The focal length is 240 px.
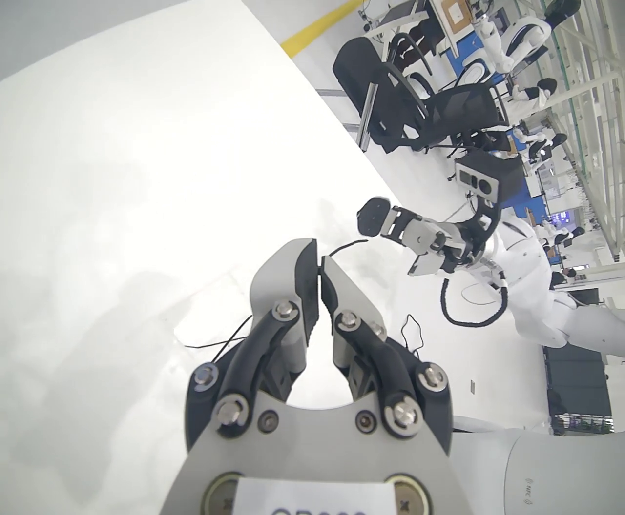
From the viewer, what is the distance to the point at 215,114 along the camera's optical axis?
0.972ft

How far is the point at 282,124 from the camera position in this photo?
0.376 meters

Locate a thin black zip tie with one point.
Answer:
[346, 246]

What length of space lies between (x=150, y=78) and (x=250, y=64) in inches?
6.63

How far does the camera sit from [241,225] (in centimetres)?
29.2

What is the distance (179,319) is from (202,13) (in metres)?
0.422

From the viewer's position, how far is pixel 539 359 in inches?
172.80

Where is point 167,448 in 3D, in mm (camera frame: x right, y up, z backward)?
(-135, -171, -196)

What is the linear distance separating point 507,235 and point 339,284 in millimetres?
351

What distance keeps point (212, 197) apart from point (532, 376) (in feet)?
19.116

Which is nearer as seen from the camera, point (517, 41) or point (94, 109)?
point (94, 109)

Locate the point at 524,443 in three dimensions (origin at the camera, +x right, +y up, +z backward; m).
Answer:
(0.379, -0.343, -0.386)

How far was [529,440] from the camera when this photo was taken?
1.274 feet

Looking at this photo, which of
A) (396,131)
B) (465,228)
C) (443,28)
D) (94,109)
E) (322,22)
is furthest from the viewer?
(322,22)

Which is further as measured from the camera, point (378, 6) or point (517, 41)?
point (378, 6)

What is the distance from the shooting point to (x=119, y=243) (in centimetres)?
20.4

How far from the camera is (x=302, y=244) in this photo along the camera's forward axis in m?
0.116

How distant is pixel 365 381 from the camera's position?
3.10 inches
